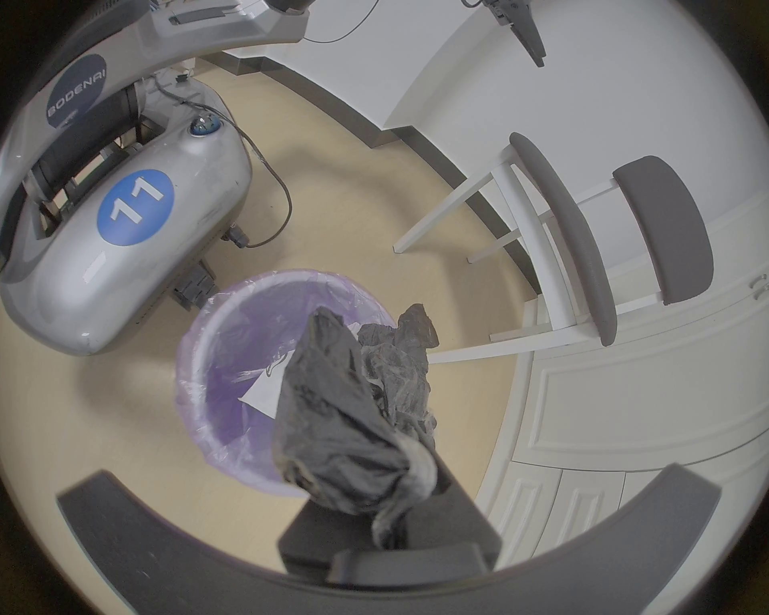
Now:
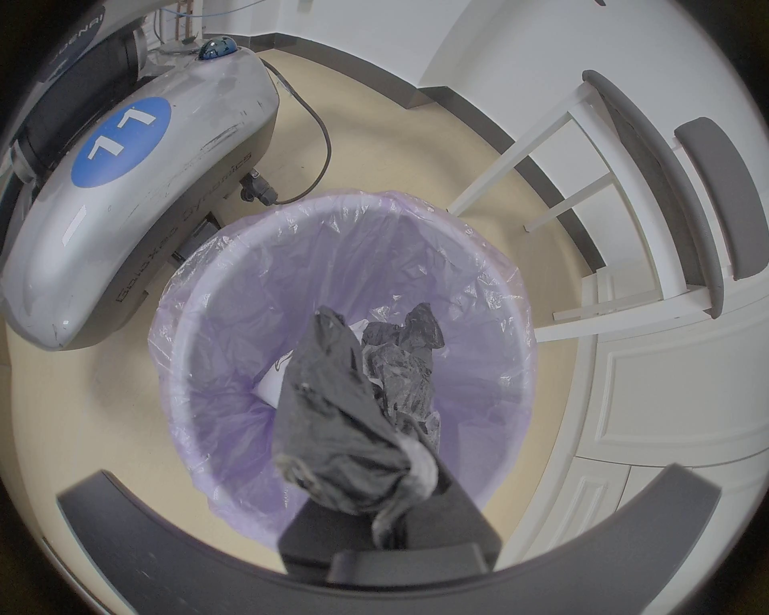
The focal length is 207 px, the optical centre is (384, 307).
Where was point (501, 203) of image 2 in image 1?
[447, 238]
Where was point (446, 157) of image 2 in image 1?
[400, 197]
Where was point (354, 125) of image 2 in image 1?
[320, 166]
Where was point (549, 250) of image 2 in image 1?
[491, 279]
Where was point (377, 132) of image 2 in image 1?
[340, 173]
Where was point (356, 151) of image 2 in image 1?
[319, 192]
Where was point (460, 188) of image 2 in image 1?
[409, 226]
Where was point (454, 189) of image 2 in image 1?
[403, 228]
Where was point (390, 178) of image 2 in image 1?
[345, 219]
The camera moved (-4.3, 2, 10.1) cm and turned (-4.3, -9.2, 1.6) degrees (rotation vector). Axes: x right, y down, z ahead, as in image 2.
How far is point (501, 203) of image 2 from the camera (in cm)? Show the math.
In image 1: (447, 238)
Lens distortion: too large to triangulate
Depth by eye ≈ 62.8 cm
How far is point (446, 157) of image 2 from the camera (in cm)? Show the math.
In image 1: (400, 197)
Lens distortion: too large to triangulate
Depth by eye ≈ 57.6 cm
